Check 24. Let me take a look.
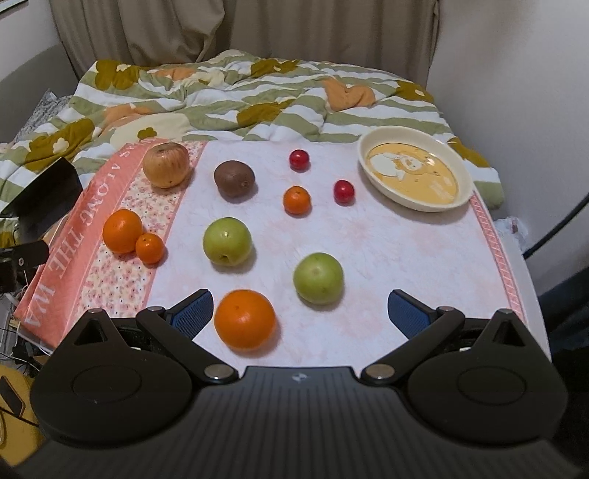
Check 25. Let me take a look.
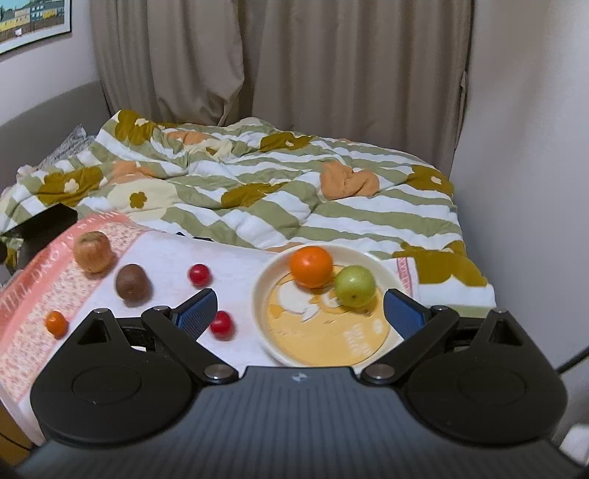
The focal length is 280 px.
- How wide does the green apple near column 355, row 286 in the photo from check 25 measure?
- 0.053 m
